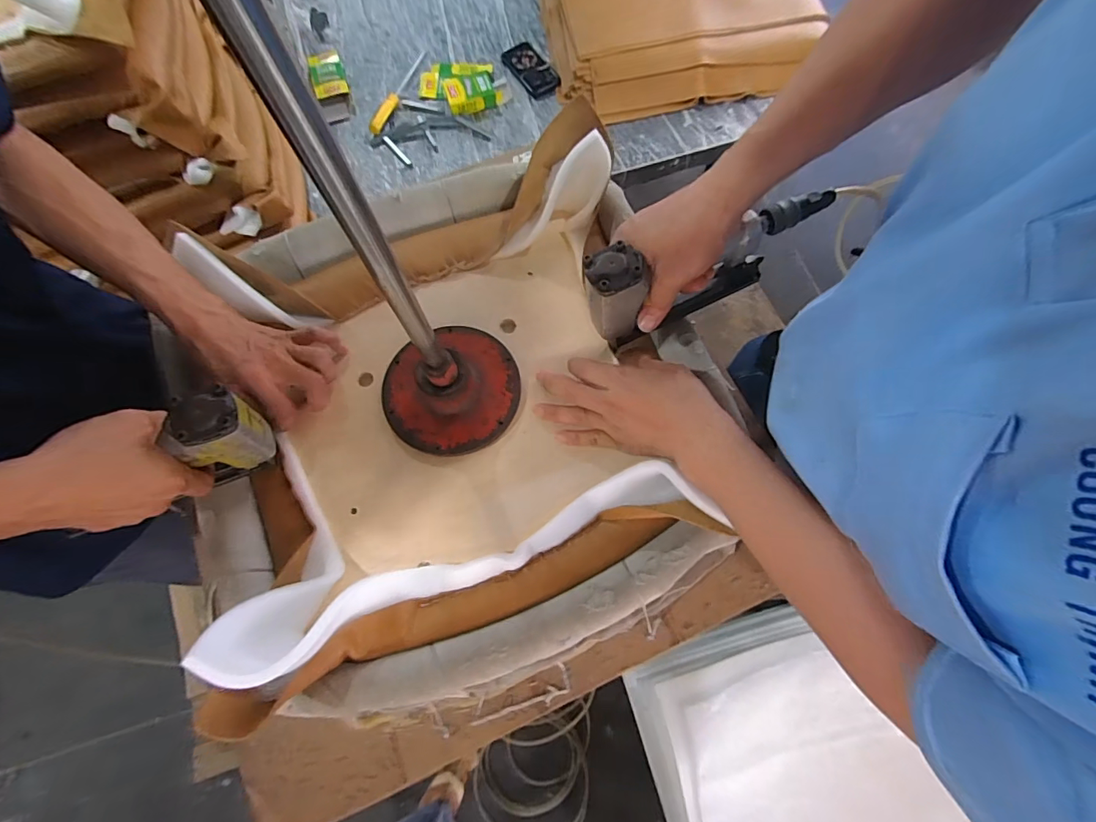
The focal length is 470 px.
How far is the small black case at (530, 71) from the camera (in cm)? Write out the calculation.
Endpoints: (511, 47), (552, 94)
Real span: about 15.2 cm
Span in the image = sqrt((552 - 511)^2 + (94 - 47)^2) = 62 px
Distance from the camera = focal length * real span / span in the image = 470 * 15.2 / 62 = 115.2 cm
